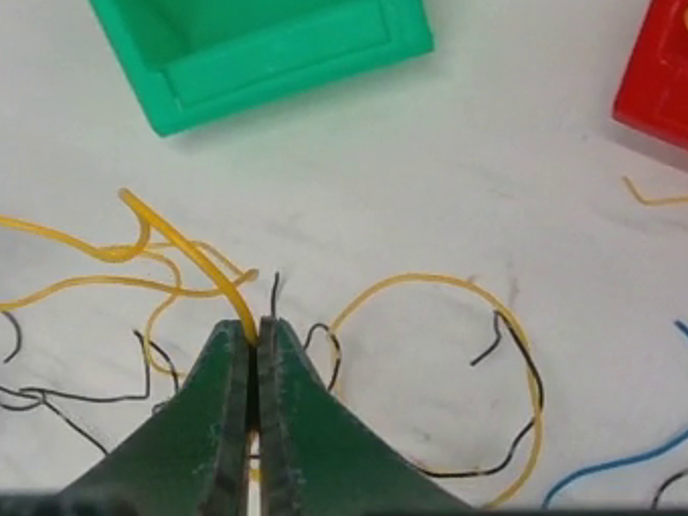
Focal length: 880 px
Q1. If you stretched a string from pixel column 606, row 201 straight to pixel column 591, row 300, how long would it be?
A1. That's roughly 3.8 cm.

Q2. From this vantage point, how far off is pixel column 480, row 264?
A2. Roughly 33.7 cm.

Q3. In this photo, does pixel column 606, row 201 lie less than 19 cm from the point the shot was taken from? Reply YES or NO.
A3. NO.

